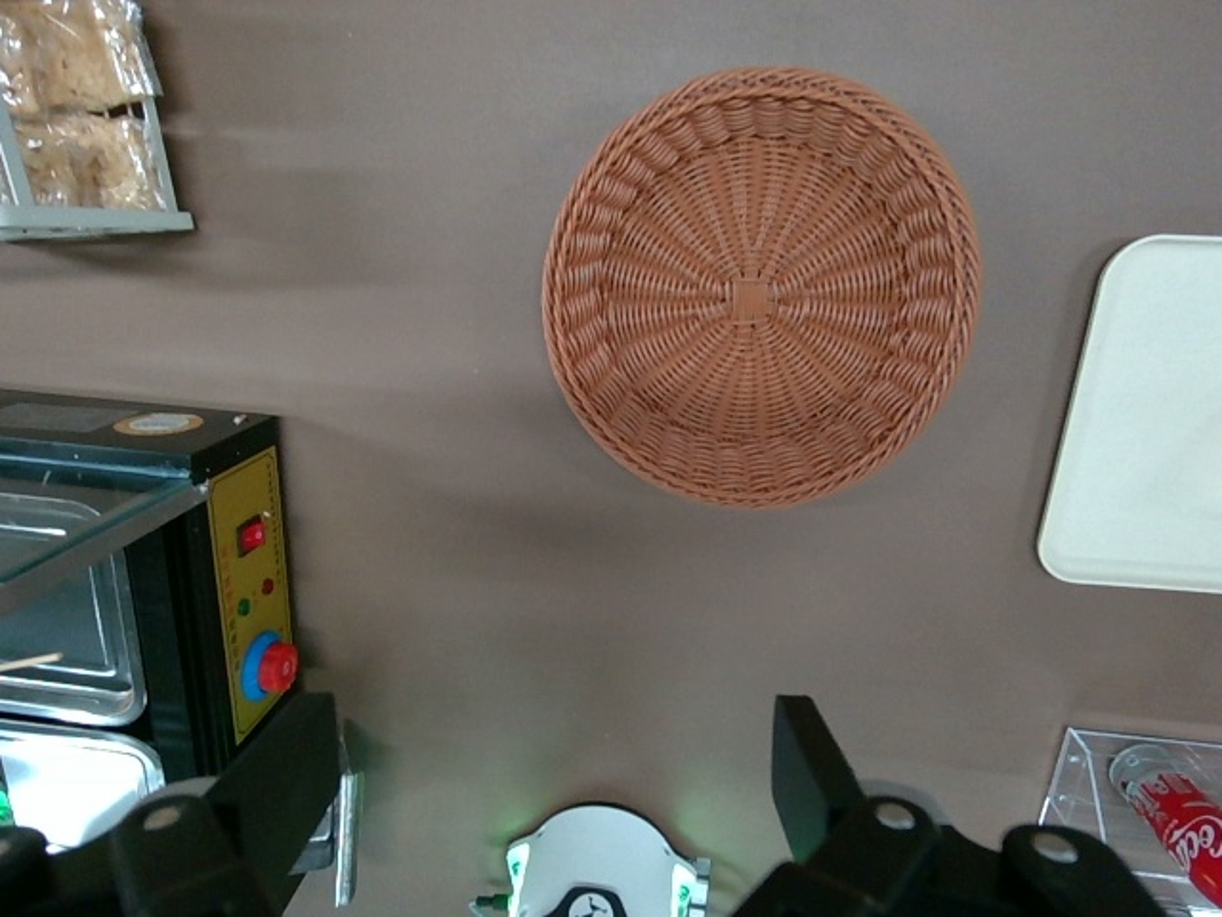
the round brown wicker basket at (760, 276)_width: 29 centimetres.
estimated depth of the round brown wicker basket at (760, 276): 53 centimetres.
